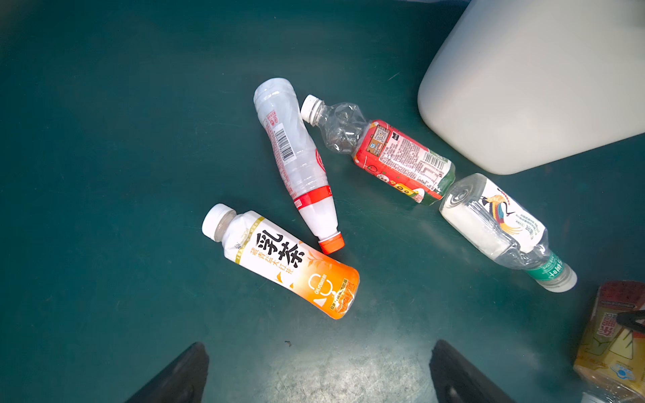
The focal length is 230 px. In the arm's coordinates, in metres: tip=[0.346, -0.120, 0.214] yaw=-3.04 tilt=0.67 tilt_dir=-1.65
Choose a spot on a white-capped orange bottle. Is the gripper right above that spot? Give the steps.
White-capped orange bottle: at (260, 247)
Where the gripper would land: (296, 294)
Offset right in the picture ≈ -0.039 m
Offset up in the picture ≈ 0.048 m
Picture right, in the arm's axes = (cos(yaw), sin(yaw)) = (cos(-3.04), sin(-3.04)) = (-0.995, -0.101)
Picture up, in the arm's axes = (-sin(yaw), cos(yaw)) = (0.101, -0.995)
Move = offset right × picture right + offset up × picture up = -0.039 × (-0.995, -0.101) + 0.048 × (0.101, -0.995) = (0.044, -0.044) m
Goal = tip + move = (0.346, -0.120) + (0.044, -0.044) = (0.390, -0.164) m
Distance to move = √(0.044² + (-0.044)²) = 0.062 m
Lined up (within 0.02 m)? 0.062 ≥ 0.02, so no
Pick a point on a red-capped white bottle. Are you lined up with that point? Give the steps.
Red-capped white bottle: at (299, 161)
Where the gripper would land: (296, 294)
Offset right in the picture ≈ 0.000 m
Offset up in the picture ≈ 0.140 m
Picture right, in the arm's axes = (cos(yaw), sin(yaw)) = (cos(-3.04), sin(-3.04)) = (-0.995, -0.101)
Picture up, in the arm's axes = (-sin(yaw), cos(yaw)) = (0.101, -0.995)
Move = offset right × picture right + offset up × picture up = 0.000 × (-0.995, -0.101) + 0.140 × (0.101, -0.995) = (0.014, -0.139) m
Goal = tip + move = (0.346, -0.120) + (0.014, -0.139) = (0.360, -0.259) m
Distance to move = √(0.014² + (-0.139)²) = 0.140 m
Lined up (within 0.02 m)? 0.140 ≥ 0.02, so no
